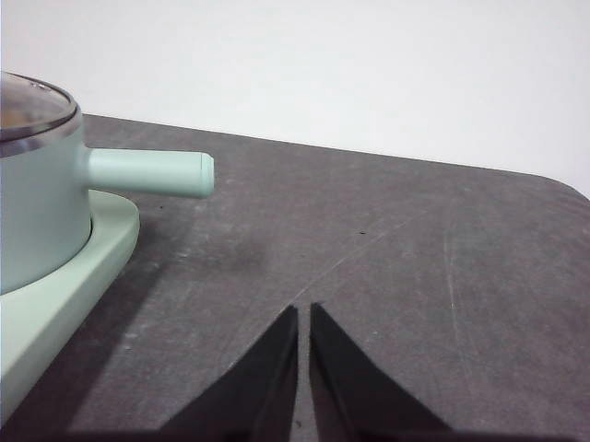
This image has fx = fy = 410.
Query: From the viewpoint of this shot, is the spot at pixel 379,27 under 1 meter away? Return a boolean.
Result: True
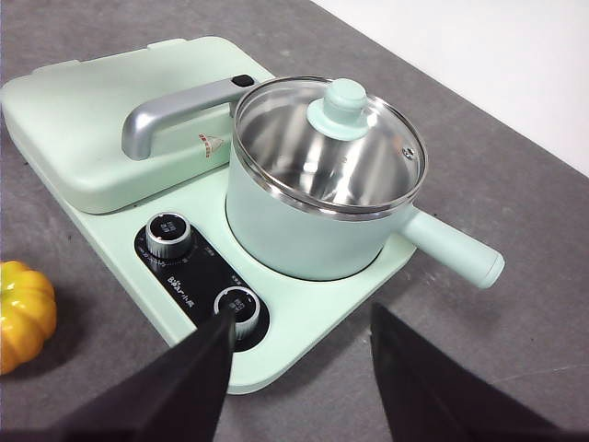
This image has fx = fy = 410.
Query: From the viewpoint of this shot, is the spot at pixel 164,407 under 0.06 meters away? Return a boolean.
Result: False
